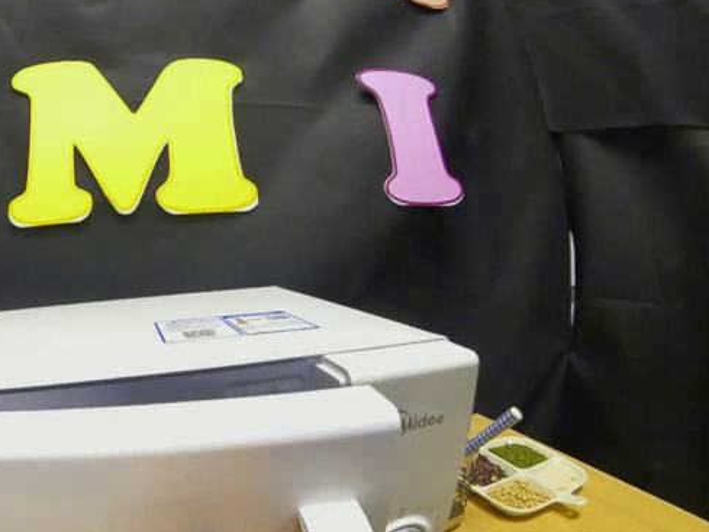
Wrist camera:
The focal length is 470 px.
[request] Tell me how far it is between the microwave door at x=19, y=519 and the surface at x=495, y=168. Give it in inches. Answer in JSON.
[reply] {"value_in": 36.2}
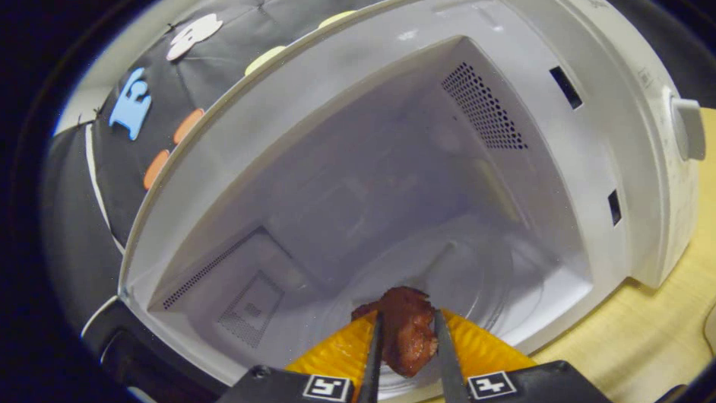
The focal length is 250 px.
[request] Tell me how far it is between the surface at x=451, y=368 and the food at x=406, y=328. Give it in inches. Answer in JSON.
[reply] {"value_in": 1.9}
